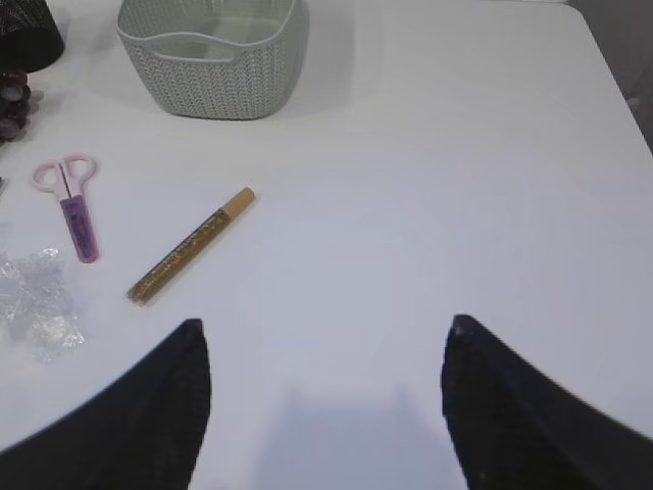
Up or down, going by the wrist camera, to point the end effector at the basket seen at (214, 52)?
a: up
b: down
=> a: up
From where this photo was taken, how far away is the gold glue pen?
a: 38.9 cm
b: 73.1 cm
c: 11.1 cm
d: 20.7 cm
=> a: 38.9 cm
how far left or right do the fingers have to go to be in line with the gold glue pen
a: right 9.9 cm
b: left 9.9 cm
=> b: left 9.9 cm
Sideways adjustment for the basket?
a: right 8.4 cm
b: left 8.4 cm
=> b: left 8.4 cm
By how much should the gripper move forward to bring its tips level with the basket?
a: 140.2 cm
b: 69.3 cm
c: 34.2 cm
d: 16.9 cm
=> c: 34.2 cm
